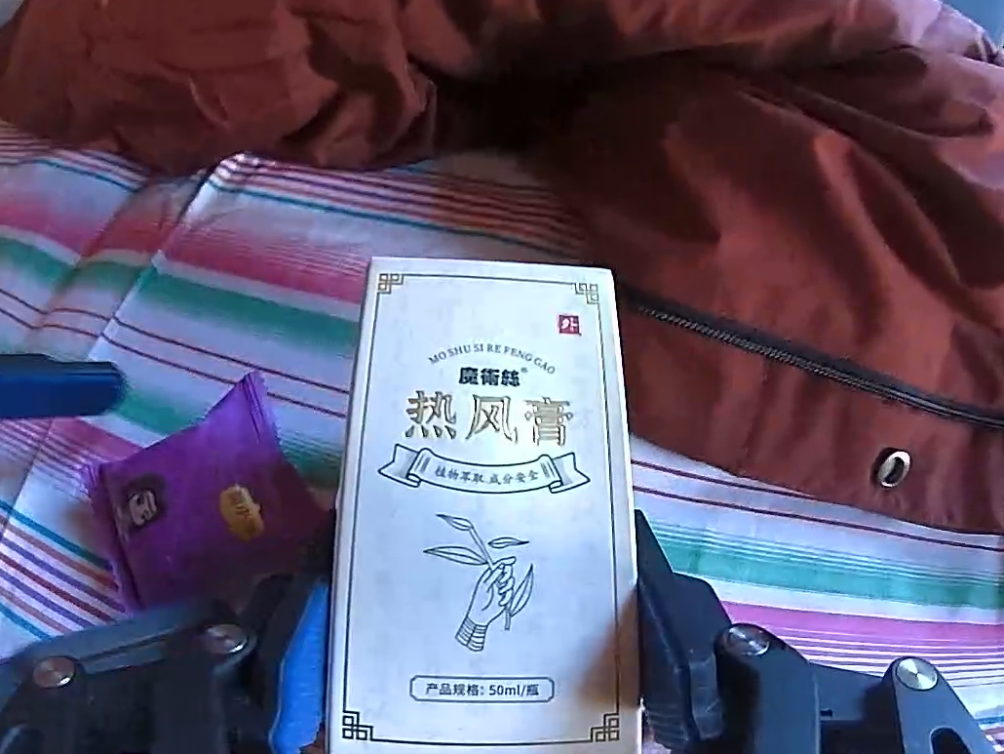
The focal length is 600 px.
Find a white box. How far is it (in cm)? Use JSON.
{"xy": [486, 512], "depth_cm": 10.1}
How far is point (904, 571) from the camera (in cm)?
16.2
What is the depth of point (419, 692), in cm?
8.7
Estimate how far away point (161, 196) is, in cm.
22.9
